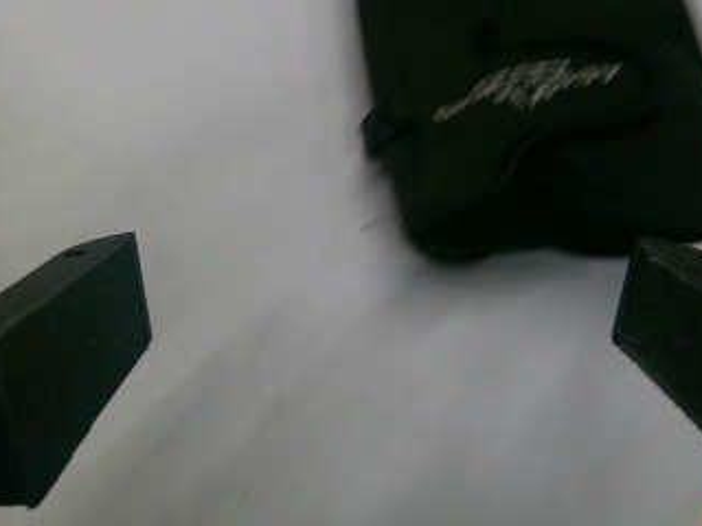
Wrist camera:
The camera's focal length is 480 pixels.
Query: distance from camera to the spot at [474, 494]? Give it in mm. A rough figure will do. Leave out the unit.
Result: 119
Query: am i right that the spot at [463, 128] is further from camera than the spot at [176, 141]
Result: No.
Query: camera to the spot at [406, 327] distance pls
Give it in mm. A rough figure will do. Leave out the unit.
Result: 136
Query: I'd like the distance from the camera to the spot at [630, 178]. Give it in mm. A rough figure will do. Leave out the unit.
Result: 121
Query: What's the z-distance of the spot at [542, 235] from the camera? Give it in mm. A rough figure will do. Leave out the unit.
Result: 128
Query: Tell me how far it is between the spot at [463, 128] and the spot at [571, 75]. Give it in mm. A rough figure will do. Leave out the unit.
Result: 34
